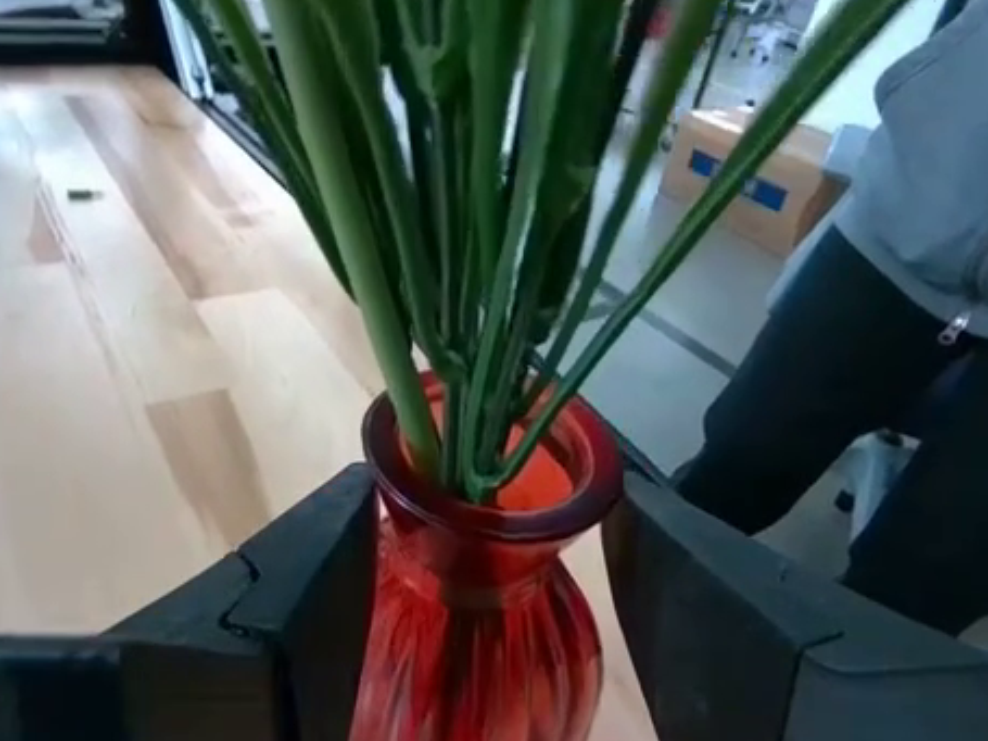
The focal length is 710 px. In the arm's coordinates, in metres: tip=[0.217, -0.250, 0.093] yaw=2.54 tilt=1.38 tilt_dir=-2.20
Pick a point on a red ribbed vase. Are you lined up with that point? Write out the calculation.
Red ribbed vase: at (483, 572)
Spot straight below the gripper: (501, 503)
Gap right in the picture ≈ -0.004 m
Gap up in the picture ≈ -0.016 m
Picture right, in the arm's axes = (cos(yaw), sin(yaw)) = (cos(2.54), sin(2.54)) = (-0.824, 0.566)
Picture up, in the arm's axes = (-sin(yaw), cos(yaw)) = (-0.566, -0.824)
Move = gap right × picture right + gap up × picture up = -0.004 × (-0.824, 0.566) + (-0.016) × (-0.566, -0.824) = (0.012, 0.011) m
New position = tip + move = (0.217, -0.250) + (0.012, 0.011) = (0.229, -0.239) m
Distance to move = √(0.012² + 0.011²) = 0.016 m
Lined up (within 0.02 m)? 0.016 < 0.02, so yes
